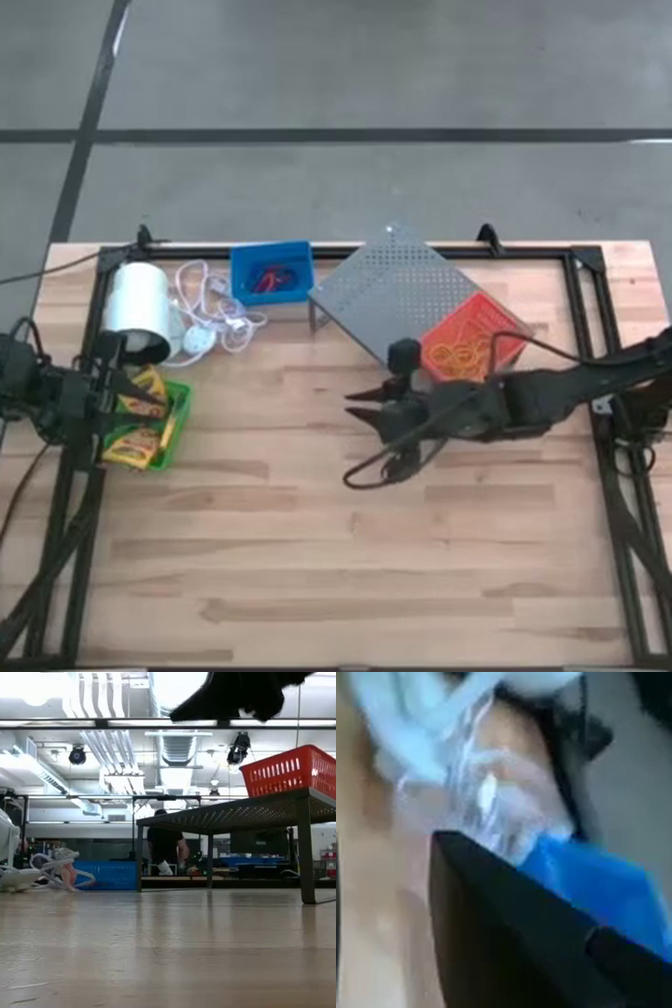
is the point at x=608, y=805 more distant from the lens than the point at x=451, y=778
Yes
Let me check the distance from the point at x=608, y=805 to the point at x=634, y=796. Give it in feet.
0.8
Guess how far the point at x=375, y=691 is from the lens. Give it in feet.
1.7
